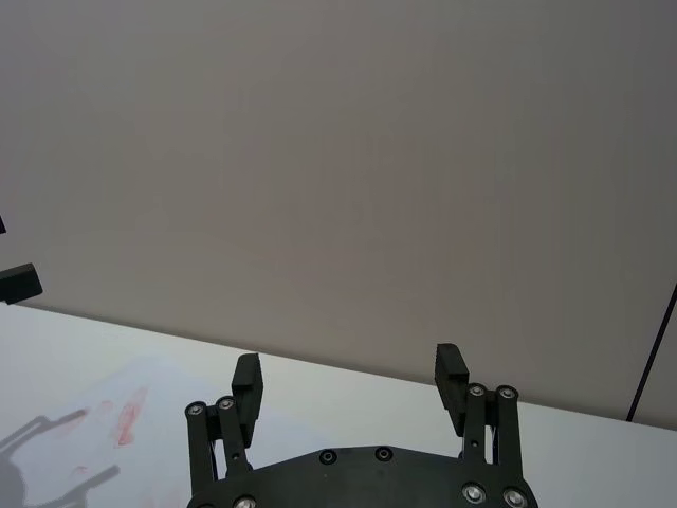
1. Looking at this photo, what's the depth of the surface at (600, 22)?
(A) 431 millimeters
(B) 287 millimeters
(B) 287 millimeters
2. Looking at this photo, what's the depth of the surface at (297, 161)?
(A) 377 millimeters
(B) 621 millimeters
(A) 377 millimeters
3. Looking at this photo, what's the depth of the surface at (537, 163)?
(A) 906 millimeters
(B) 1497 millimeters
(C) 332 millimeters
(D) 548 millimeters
(C) 332 millimeters
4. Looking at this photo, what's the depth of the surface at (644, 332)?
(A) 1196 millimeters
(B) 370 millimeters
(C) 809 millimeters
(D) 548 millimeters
(B) 370 millimeters
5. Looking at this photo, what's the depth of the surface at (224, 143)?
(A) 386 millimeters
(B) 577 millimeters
(A) 386 millimeters
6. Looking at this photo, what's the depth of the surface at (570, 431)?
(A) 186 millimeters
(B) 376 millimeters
(B) 376 millimeters
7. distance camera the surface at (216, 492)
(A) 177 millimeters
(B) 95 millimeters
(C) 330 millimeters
(B) 95 millimeters
